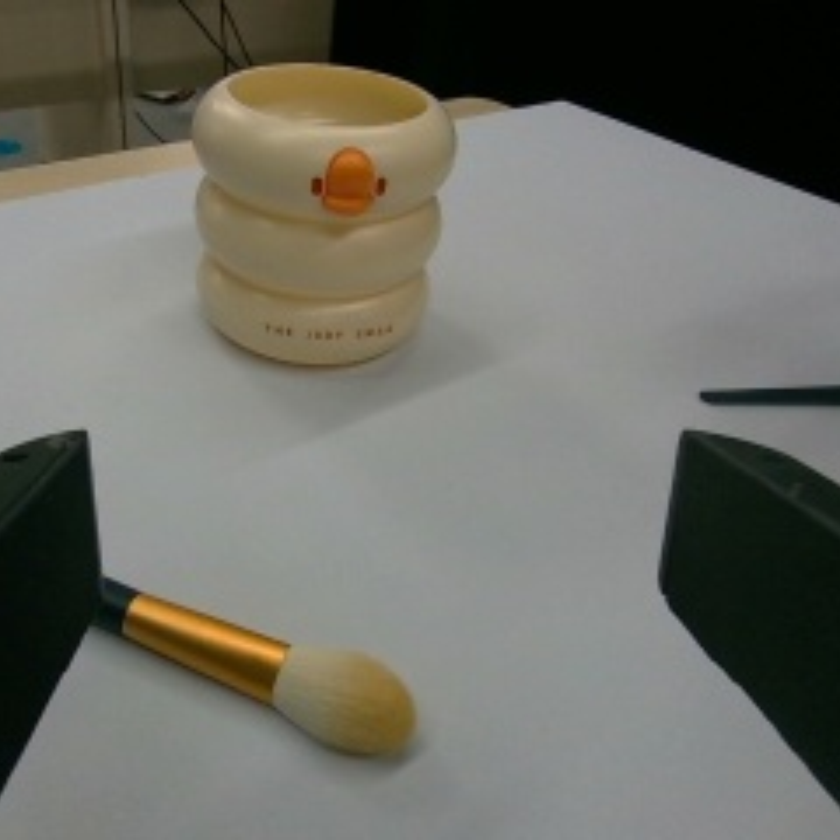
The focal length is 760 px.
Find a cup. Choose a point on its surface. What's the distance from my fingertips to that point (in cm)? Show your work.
Where the fingertips would meet: at (386, 470), depth ≈ 11.4 cm
Cup: at (323, 141), depth ≈ 25.9 cm
Ahead = object depth − fingertip depth = 25.9 − 11.4 = 14.5 cm
Right of the fingertips ≈ -0.9 cm
Down from the fingertips ≈ -10.3 cm
Straight-line distance = √(ahead² + right² + down²) = √(14.5² + (-0.9)² + (-10.3)²) = 17.8 cm
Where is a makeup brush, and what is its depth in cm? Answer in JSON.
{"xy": [330, 687], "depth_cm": 19.0}
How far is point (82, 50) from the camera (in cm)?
162.9
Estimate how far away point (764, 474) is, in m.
0.069
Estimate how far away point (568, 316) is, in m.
0.374
